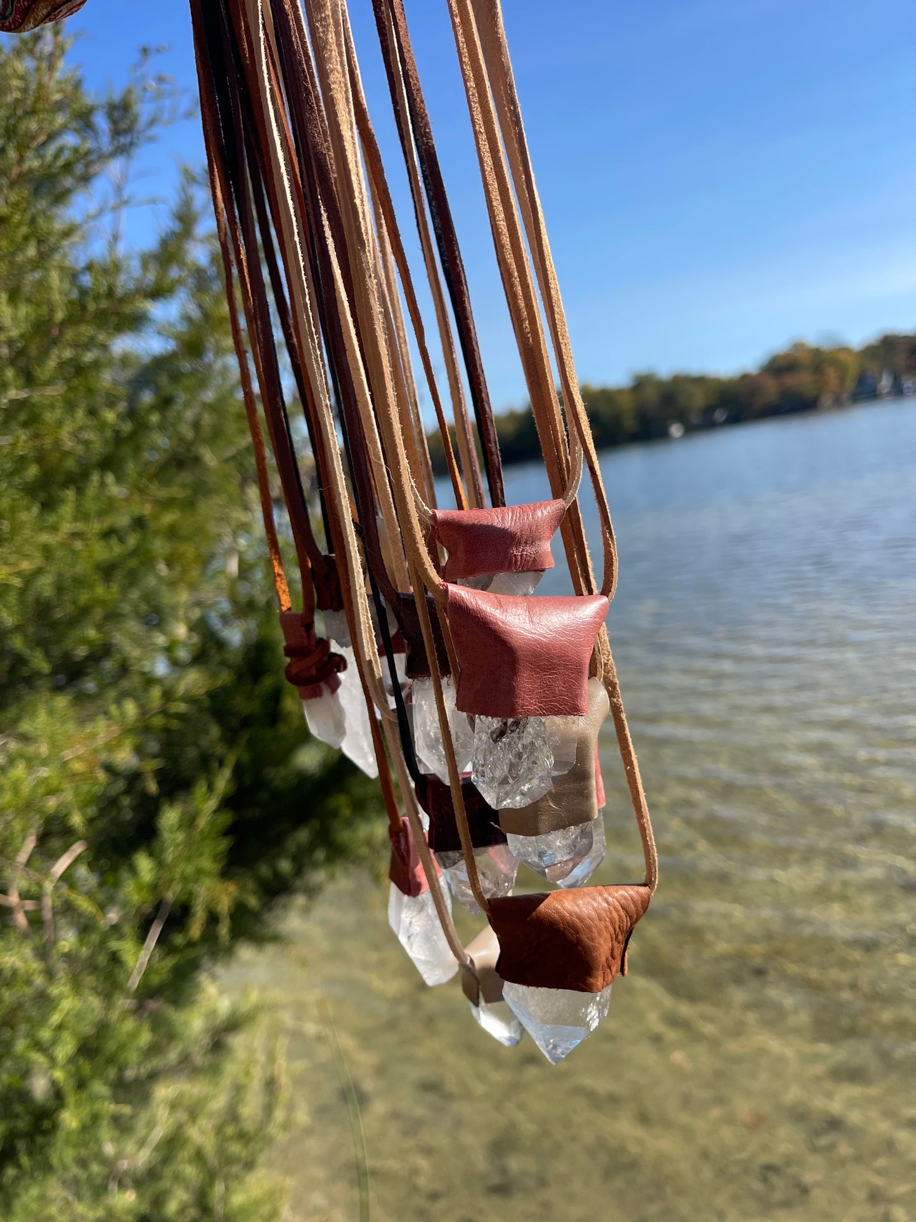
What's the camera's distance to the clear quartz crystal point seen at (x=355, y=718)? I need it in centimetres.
about 23.9cm

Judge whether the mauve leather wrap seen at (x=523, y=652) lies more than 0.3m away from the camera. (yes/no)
no

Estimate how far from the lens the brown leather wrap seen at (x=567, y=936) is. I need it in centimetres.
about 17.9cm

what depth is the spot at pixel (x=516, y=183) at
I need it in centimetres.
about 19.0cm

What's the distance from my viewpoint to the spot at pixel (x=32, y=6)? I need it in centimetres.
about 18.9cm

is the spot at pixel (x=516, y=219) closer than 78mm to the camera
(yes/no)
no

